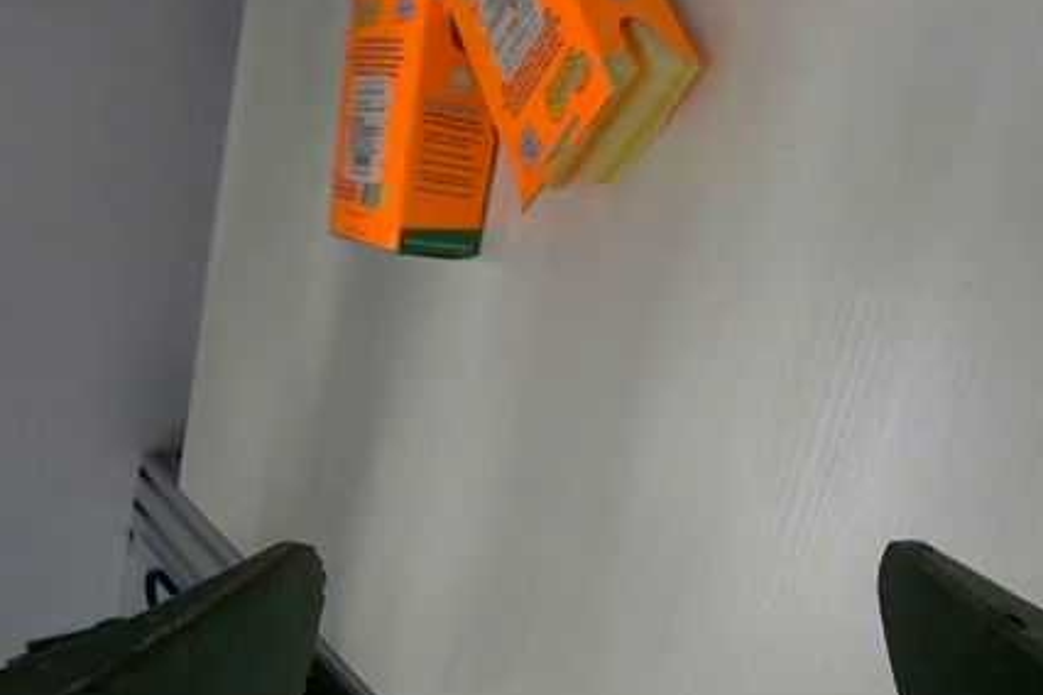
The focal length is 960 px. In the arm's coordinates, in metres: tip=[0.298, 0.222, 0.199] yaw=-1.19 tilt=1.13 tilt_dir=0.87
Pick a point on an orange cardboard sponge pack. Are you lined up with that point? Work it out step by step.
Orange cardboard sponge pack: at (414, 138)
Spot straight below the gripper: (1037, 521)
Offset right in the picture: about -0.250 m
Offset up in the picture: about 0.162 m
Picture right, in the arm's axes = (cos(yaw), sin(yaw)) = (cos(-1.19), sin(-1.19)) = (0.372, -0.928)
Picture up, in the arm's axes = (-sin(yaw), cos(yaw)) = (0.928, 0.372)
Move = offset right * picture right + offset up * picture up = -0.250 * (0.372, -0.928) + 0.162 * (0.928, 0.372) = (0.057, 0.292) m
Target = tip + move = (0.298, 0.222) + (0.057, 0.292) = (0.355, 0.514) m
Distance to move = sqrt(0.057^2 + 0.292^2) = 0.298 m
Lined up (within 0.02 m)? 0.298 >= 0.02, so no
